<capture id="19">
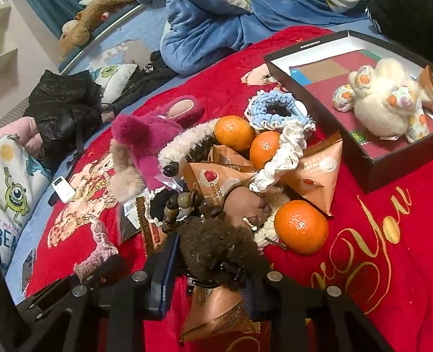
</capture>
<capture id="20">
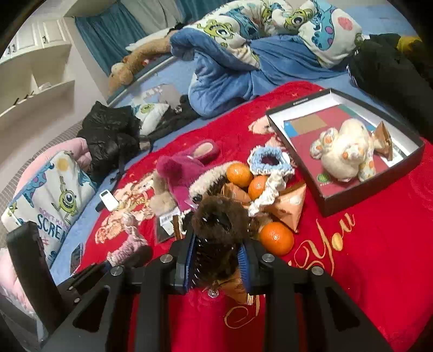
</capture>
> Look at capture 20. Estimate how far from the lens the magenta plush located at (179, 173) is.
0.284 m
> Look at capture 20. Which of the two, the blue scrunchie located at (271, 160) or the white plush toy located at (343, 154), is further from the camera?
the blue scrunchie
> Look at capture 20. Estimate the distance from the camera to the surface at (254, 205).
0.168 m
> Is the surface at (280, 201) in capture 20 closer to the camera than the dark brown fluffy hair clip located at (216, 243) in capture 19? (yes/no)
no
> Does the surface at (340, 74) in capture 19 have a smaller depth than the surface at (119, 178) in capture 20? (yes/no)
yes
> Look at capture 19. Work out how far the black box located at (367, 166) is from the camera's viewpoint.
0.112 m
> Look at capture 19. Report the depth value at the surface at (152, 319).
0.059 m
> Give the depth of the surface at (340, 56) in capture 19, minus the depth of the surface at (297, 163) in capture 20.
0.035 m
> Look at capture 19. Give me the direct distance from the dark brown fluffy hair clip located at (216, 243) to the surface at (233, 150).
0.108 m
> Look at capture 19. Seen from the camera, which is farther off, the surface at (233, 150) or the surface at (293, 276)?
the surface at (233, 150)
